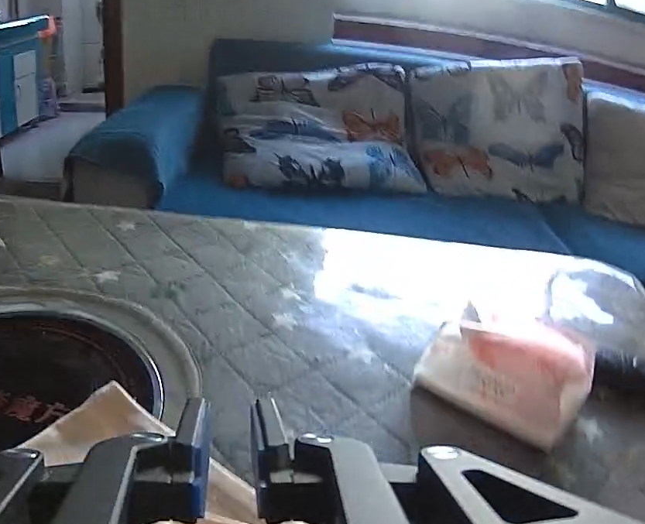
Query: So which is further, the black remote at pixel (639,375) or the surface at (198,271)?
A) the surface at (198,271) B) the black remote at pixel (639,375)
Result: A) the surface at (198,271)
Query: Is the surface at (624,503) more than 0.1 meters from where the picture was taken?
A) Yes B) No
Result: A) Yes
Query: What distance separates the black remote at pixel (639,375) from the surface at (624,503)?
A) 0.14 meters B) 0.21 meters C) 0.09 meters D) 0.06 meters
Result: A) 0.14 meters
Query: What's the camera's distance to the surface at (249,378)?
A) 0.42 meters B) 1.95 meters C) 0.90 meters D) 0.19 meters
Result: A) 0.42 meters
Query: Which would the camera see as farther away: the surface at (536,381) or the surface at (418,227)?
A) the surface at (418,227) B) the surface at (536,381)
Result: A) the surface at (418,227)
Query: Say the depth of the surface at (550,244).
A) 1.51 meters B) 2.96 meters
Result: A) 1.51 meters
